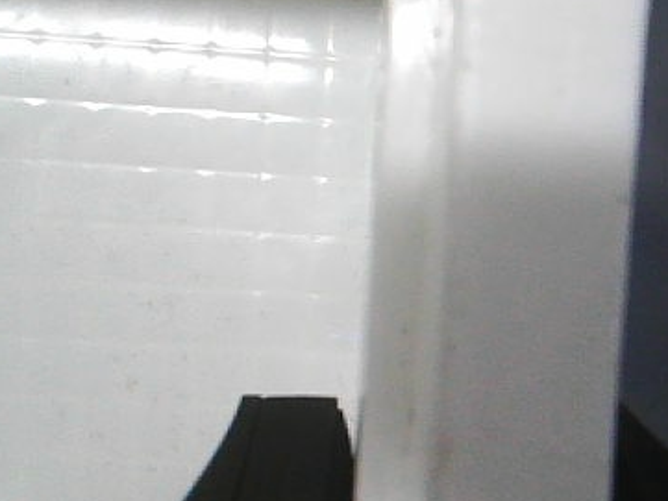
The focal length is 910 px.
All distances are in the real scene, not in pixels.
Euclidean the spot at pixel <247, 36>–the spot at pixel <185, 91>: 2.5 cm
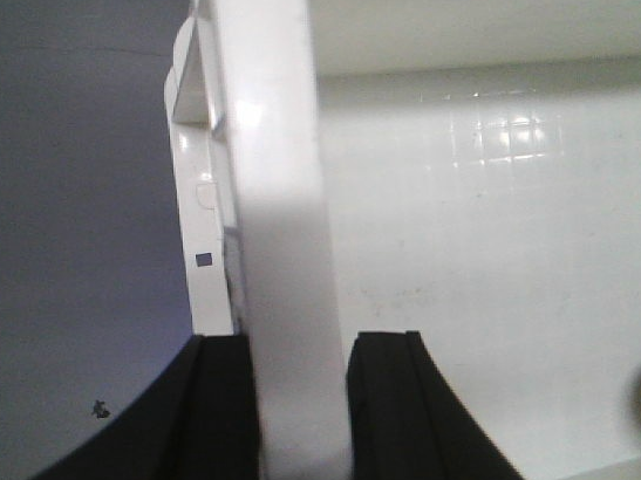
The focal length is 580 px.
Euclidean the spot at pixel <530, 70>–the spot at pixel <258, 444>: 34.1 cm
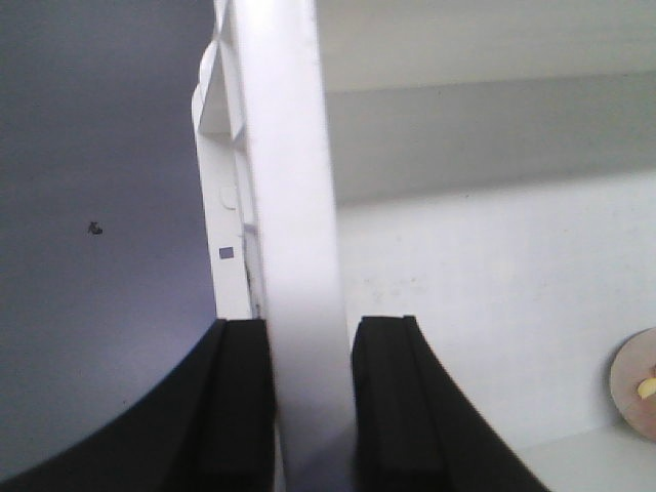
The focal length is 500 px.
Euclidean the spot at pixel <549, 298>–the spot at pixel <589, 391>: 7.1 cm
